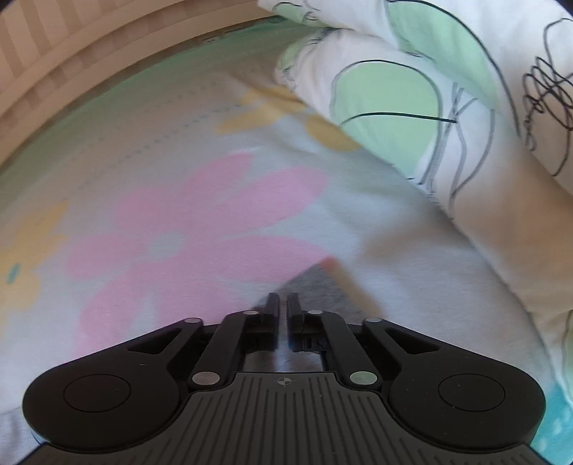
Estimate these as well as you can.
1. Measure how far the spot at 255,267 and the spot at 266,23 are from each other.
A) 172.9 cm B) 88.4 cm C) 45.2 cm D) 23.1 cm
B)
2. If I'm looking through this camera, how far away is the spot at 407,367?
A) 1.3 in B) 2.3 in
B)
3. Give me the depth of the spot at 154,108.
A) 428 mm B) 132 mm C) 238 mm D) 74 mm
A)
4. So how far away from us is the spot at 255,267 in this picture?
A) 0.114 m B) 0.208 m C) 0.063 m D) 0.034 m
B)
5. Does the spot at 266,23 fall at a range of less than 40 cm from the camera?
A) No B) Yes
A)
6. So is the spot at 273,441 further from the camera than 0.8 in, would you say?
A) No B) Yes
B)
